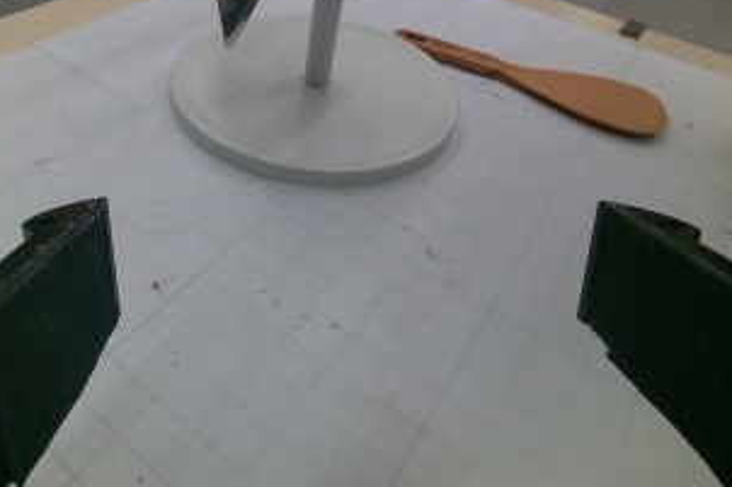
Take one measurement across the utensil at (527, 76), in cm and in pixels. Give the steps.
Real size ~ 22.1 cm
Edge pixels: (396, 33), (667, 123)
Size in the image = sqrt((667 - 396)**2 + (123 - 33)**2) = 286 px
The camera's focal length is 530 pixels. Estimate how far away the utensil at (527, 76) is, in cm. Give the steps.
Depth = focal length * real size / size in the image = 530 * 22.1 / 286 = 41.0 cm
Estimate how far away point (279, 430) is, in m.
0.213
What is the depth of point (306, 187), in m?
0.318
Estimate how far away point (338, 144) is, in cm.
33.4
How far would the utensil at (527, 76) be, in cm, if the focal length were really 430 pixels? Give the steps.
Depth = focal length * real size / size in the image = 430 * 22.1 / 286 = 33.2 cm
